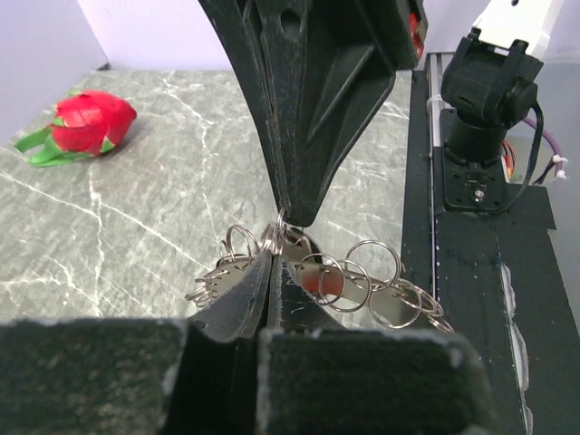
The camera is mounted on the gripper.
(1) From this vantage point, how far off is pixel (49, 190) (cm)? Tell me briefly.
Solution: The camera is 53.5 centimeters from pixel (49, 190).
(2) Given 68 centimeters, is pixel (421, 209) nearer the camera than that?
Solution: Yes.
(3) Using depth, how far is pixel (49, 190) from pixel (421, 209) (cm)? Tell me briefly.
Solution: 53.7 centimeters or so.
